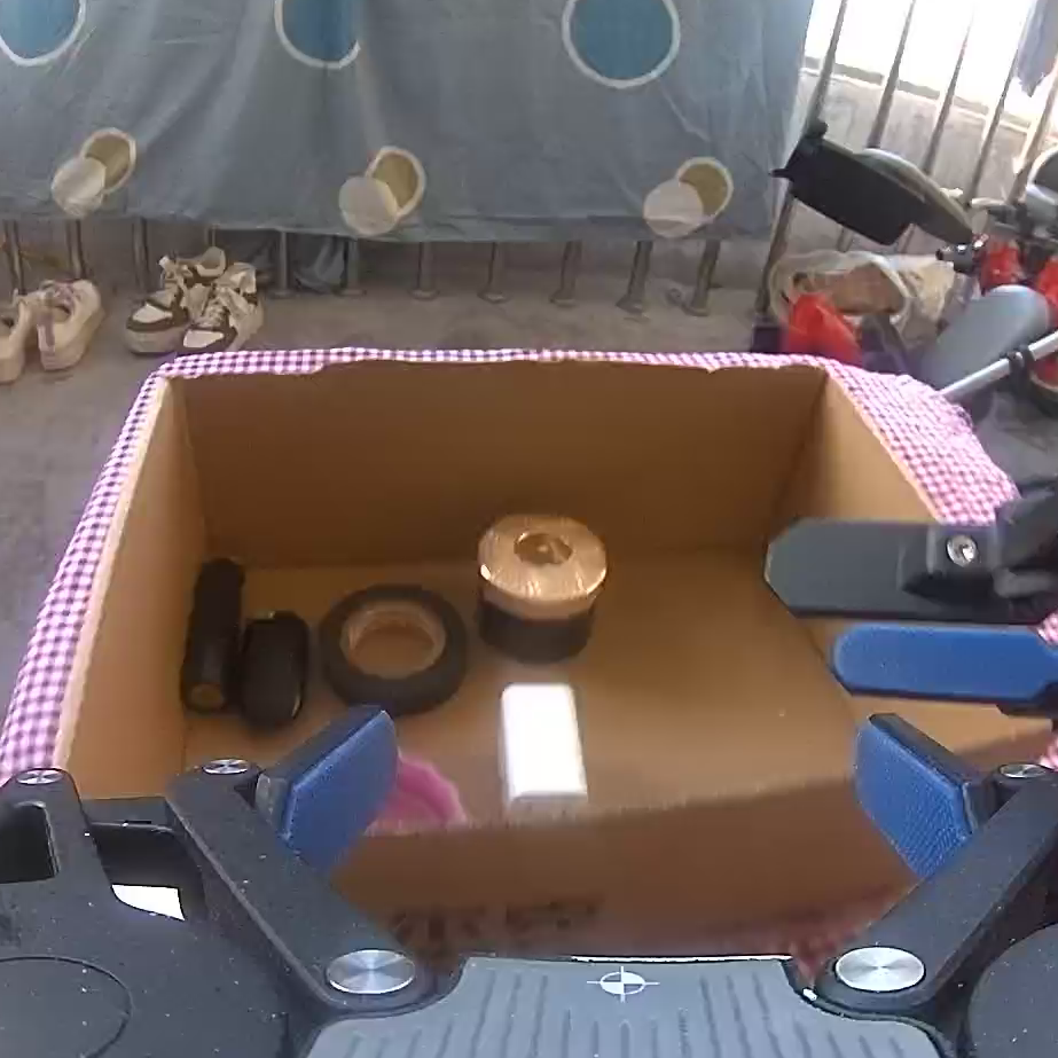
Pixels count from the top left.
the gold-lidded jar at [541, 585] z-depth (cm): 34.4
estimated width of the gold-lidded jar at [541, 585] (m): 0.050
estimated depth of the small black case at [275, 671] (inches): 12.7
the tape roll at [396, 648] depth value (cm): 34.9
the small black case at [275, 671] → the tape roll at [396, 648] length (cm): 5.3
